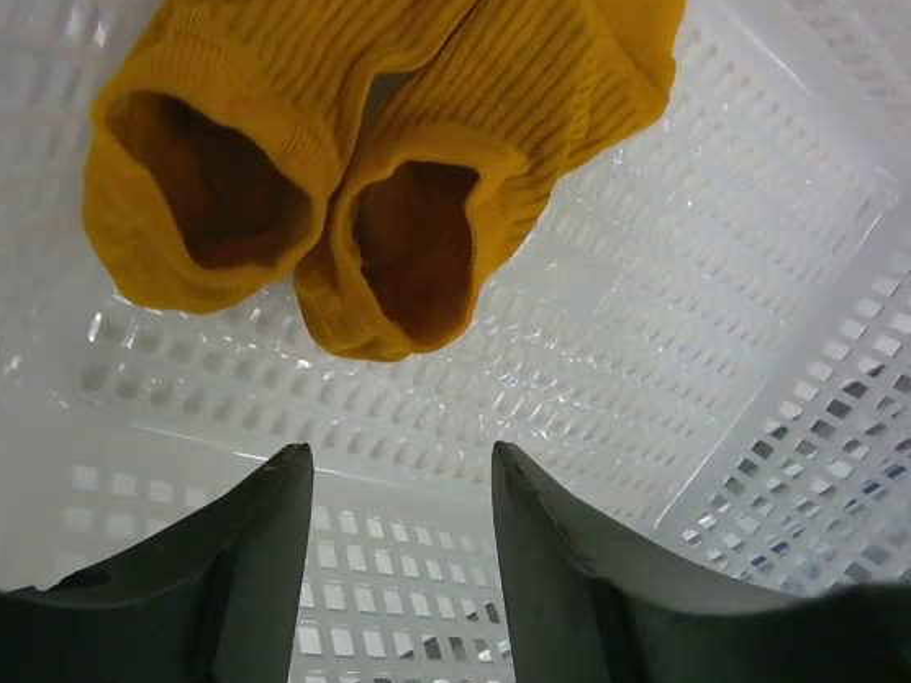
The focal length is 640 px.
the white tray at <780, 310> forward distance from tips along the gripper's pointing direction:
4.7 in
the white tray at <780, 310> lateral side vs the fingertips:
right
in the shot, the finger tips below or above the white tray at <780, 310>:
below
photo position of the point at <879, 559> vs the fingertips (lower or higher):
lower
